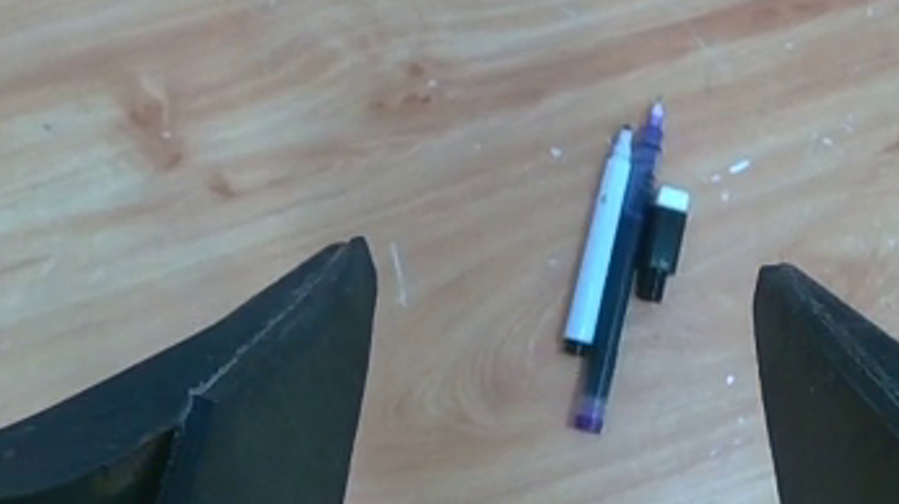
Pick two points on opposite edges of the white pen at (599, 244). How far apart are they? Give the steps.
True span ≈ 8.2 cm
Edge pixels: (575, 351), (627, 129)
Span in the image = √((627 − 575)² + (351 − 129)²) = 228 px
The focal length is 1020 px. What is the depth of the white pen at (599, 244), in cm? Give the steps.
Distance = focal length × true span / span in the image = 1020 × 8.2 / 228 = 36.7 cm
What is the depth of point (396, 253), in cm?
35.0
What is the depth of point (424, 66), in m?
0.37
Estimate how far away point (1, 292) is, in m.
0.32
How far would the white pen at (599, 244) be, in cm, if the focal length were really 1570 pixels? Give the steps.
Distance = focal length × true span / span in the image = 1570 × 8.2 / 228 = 56.5 cm
